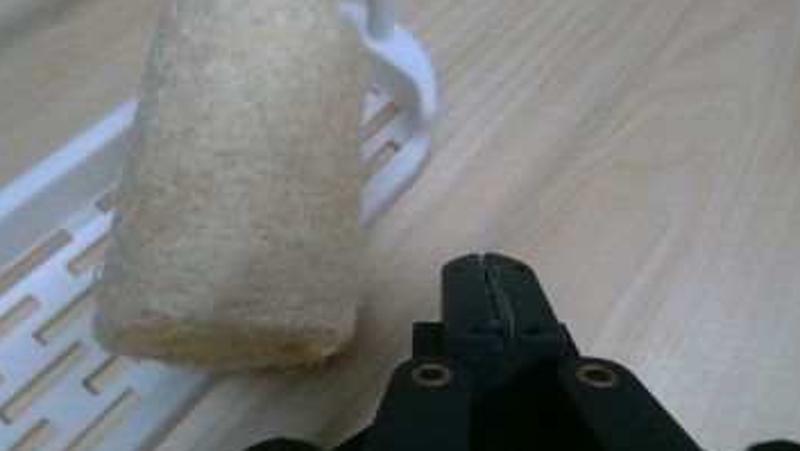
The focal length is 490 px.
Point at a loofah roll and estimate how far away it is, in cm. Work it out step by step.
Location: (227, 293)
Edges: (120, 175), (362, 185)
Size in pixels = sqrt((362 - 120)**2 + (185 - 175)**2) = 242 px
Actual size ~ 4.6 cm
Depth = focal length * actual size / size in pixels = 490 * 4.6 / 242 = 9.3 cm
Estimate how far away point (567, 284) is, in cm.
14.0
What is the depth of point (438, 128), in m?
0.154
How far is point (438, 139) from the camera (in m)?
0.153
